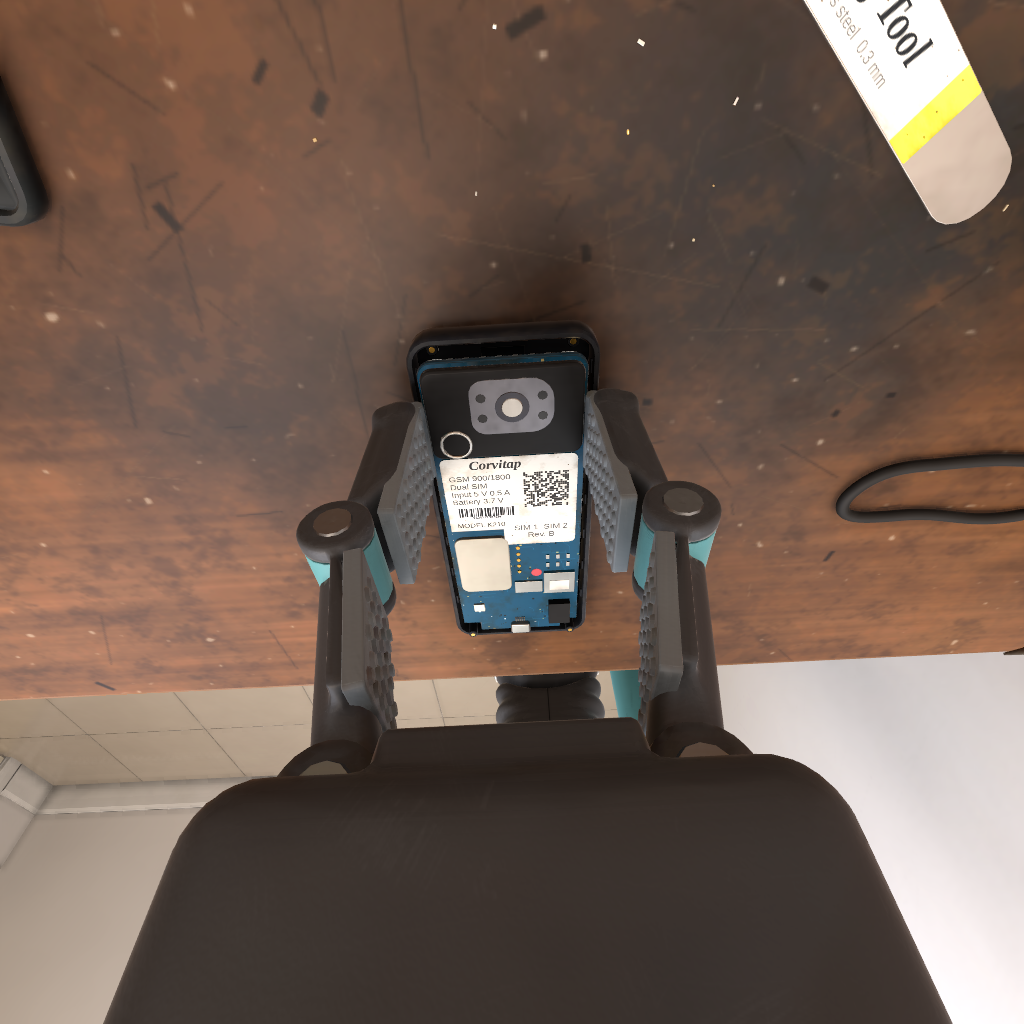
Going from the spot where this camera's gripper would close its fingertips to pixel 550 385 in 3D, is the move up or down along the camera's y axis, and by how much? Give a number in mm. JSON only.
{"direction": "up", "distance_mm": 19}

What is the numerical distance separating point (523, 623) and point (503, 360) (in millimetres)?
108

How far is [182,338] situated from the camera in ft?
0.453

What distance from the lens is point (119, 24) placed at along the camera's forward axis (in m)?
0.099

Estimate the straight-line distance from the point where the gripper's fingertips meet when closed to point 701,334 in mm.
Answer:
63

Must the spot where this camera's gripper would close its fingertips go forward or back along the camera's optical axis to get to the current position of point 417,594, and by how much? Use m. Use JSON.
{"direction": "forward", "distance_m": 0.069}

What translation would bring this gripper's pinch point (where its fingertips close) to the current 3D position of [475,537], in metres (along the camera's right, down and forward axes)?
(-0.011, 0.021, 0.034)

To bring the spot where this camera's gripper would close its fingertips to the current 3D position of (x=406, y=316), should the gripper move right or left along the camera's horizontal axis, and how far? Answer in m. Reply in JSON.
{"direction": "left", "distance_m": 0.027}

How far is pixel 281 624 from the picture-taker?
0.215 meters

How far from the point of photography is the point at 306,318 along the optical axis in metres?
0.135

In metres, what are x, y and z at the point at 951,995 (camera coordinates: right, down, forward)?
(0.505, 0.556, 0.593)

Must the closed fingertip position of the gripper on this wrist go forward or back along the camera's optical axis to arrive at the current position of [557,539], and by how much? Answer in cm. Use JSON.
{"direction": "forward", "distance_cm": 3.5}

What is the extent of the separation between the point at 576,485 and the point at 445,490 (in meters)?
0.039

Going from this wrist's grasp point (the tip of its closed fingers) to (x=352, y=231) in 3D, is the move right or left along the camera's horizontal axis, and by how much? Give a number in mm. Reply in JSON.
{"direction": "left", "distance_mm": 37}

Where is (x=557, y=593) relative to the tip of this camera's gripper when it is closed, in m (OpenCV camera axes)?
(0.018, 0.043, 0.056)

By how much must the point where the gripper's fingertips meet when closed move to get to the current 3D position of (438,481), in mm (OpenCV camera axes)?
(-21, 4, 19)

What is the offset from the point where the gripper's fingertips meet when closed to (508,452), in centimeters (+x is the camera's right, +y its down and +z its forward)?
(0.0, -0.4, 0.9)

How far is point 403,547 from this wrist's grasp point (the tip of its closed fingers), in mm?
38

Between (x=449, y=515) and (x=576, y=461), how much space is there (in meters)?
0.043

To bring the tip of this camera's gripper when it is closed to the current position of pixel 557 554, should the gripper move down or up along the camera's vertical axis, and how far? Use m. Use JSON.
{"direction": "down", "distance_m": 0.027}
